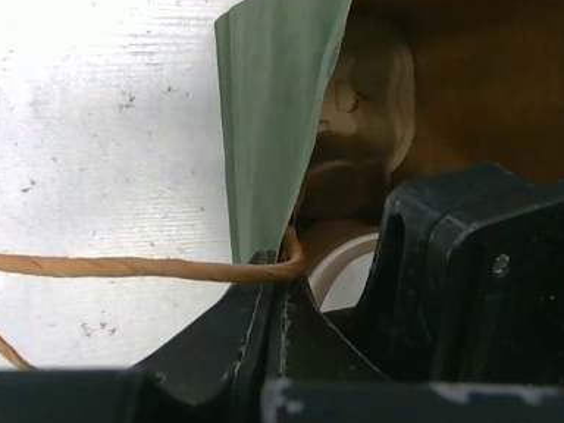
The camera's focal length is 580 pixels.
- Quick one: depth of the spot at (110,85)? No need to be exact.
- ~14in
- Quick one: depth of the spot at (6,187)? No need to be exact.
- ~14in
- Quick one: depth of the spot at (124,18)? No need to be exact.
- ~14in
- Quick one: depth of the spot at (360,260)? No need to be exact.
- ~11in
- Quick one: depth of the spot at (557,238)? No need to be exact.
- ~4in
